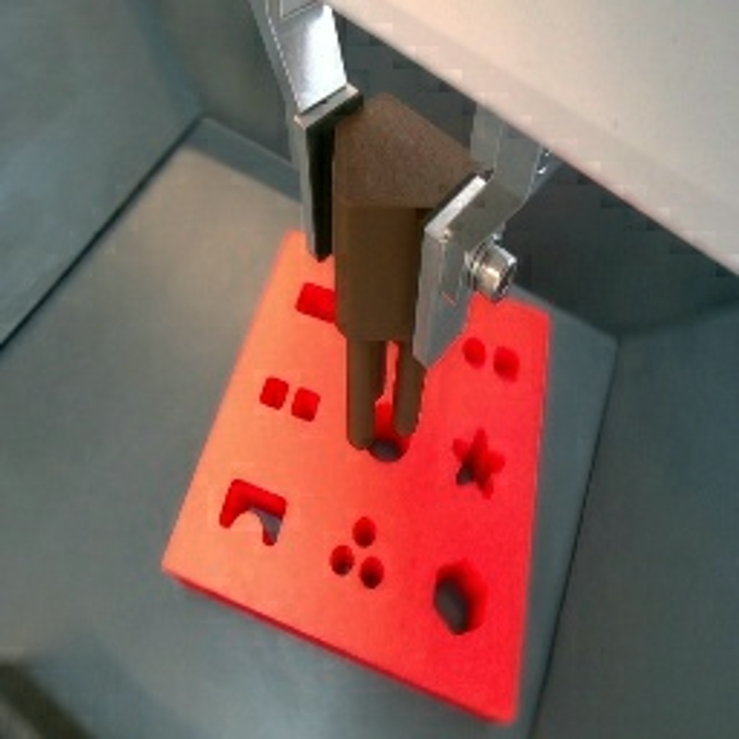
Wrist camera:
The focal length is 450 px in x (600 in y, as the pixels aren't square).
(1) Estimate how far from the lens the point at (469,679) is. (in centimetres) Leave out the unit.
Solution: 26.9
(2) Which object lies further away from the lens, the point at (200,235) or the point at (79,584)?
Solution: point at (200,235)
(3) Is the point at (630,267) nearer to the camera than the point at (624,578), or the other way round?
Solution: point at (624,578)
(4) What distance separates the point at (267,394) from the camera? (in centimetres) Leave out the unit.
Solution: 34.5
